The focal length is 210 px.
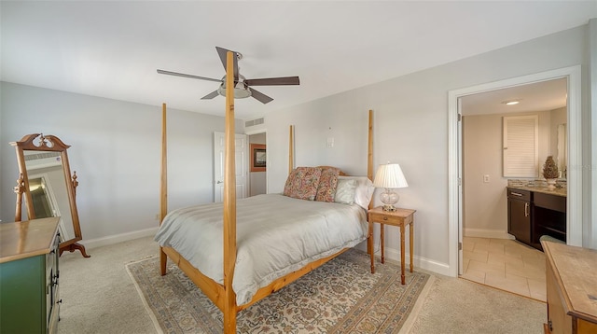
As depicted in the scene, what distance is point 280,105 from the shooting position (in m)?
4.22

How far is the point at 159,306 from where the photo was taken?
77.0 inches

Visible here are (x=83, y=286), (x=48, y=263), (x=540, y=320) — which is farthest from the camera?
(x=83, y=286)

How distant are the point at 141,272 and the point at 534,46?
482 centimetres

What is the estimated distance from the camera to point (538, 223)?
10.4 feet

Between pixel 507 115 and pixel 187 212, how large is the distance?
517cm

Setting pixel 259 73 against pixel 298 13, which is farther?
pixel 259 73

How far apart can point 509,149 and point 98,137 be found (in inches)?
272

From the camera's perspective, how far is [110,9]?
5.11 feet

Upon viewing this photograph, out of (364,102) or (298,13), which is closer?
(298,13)

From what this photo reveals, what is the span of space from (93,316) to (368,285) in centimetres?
258

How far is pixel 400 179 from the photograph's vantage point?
2439mm

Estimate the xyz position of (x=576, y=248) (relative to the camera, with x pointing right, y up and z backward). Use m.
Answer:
(1.78, -0.52, -1.34)

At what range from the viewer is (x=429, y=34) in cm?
190

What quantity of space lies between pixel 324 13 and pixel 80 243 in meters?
4.67

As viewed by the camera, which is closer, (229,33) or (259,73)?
(229,33)

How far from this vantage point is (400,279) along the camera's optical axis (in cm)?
236

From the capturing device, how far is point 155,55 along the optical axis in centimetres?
220

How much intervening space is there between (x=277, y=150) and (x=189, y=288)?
2931 millimetres

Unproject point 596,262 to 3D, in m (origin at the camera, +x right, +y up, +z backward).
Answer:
(1.63, -0.52, -1.15)

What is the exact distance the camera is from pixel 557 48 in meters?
1.88

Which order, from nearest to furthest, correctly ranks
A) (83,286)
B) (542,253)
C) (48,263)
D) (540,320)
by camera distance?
1. (48,263)
2. (540,320)
3. (83,286)
4. (542,253)

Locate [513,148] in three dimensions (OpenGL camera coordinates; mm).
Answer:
(3635, 308, -3553)
